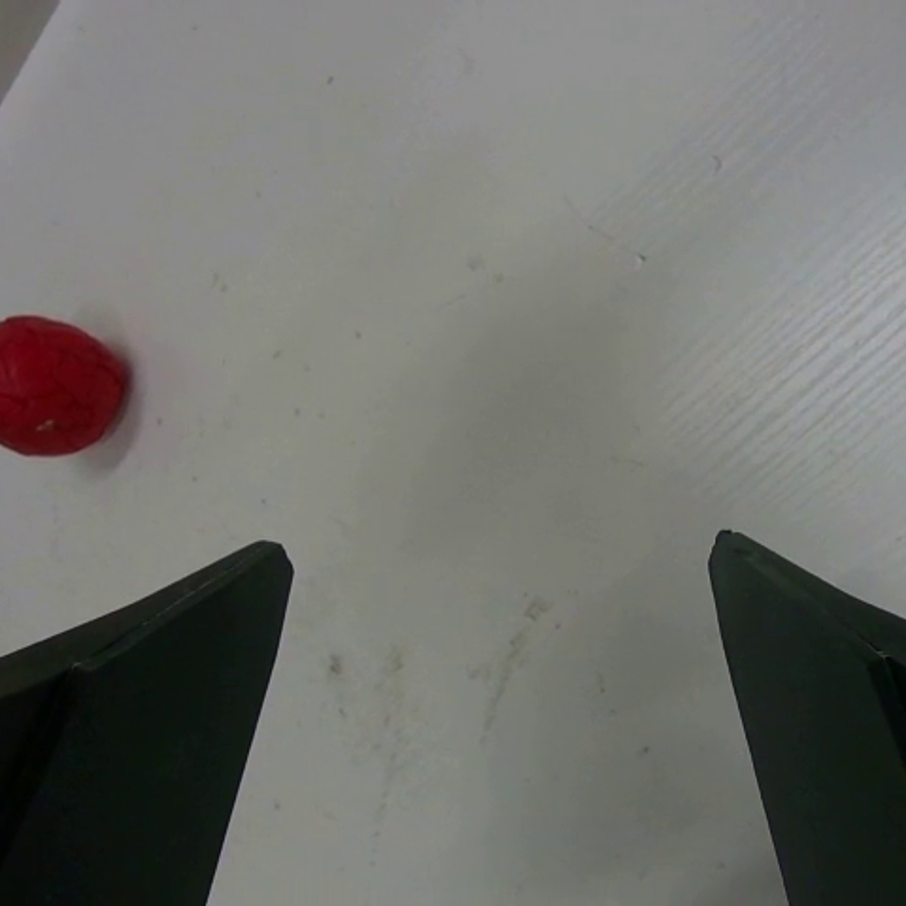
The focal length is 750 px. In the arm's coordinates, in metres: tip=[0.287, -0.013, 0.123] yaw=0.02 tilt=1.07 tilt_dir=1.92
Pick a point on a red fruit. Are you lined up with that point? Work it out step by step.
Red fruit: pixel (42, 385)
Spot straight below the gripper: (673, 548)
Error right in the picture ≈ -0.276 m
Error up in the picture ≈ 0.077 m
Picture right, in the arm's axes = (cos(yaw), sin(yaw)) = (cos(0.02), sin(0.02)) = (1.000, 0.020)
Picture up, in the arm's axes = (-sin(yaw), cos(yaw)) = (-0.020, 1.000)
Move = error right × picture right + error up × picture up = -0.276 × (1.000, 0.020) + 0.077 × (-0.020, 1.000) = (-0.278, 0.071) m
New position = tip + move = (0.287, -0.013) + (-0.278, 0.071) = (0.009, 0.058) m
Length of the move = √((-0.278)² + 0.071²) = 0.287 m
Lined up (within 0.02 m)? 0.287 ≥ 0.02, so no
